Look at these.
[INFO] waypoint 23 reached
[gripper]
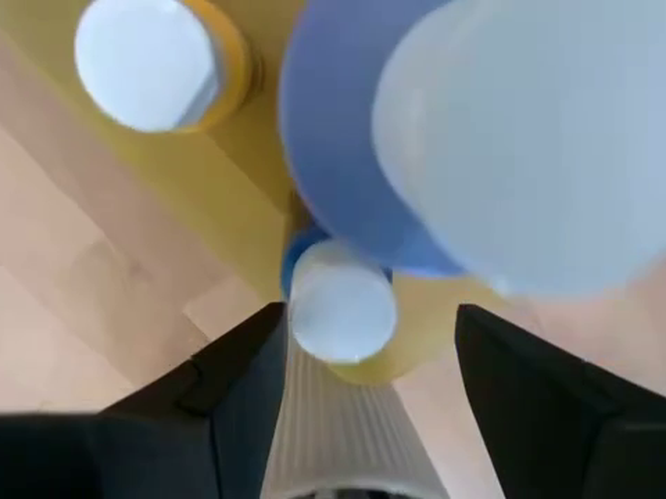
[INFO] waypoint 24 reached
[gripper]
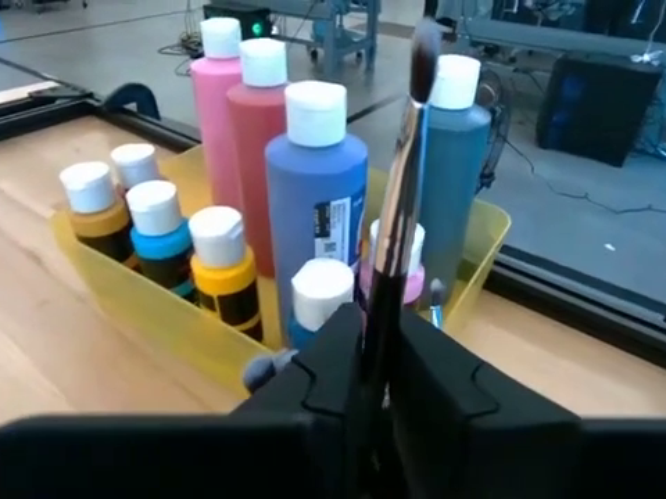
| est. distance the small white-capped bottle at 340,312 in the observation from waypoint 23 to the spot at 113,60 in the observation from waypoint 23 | 0.073 metres |
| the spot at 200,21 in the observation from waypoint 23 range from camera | 0.087 metres |
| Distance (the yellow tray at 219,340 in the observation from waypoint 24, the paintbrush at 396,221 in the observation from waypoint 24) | 0.166 metres |
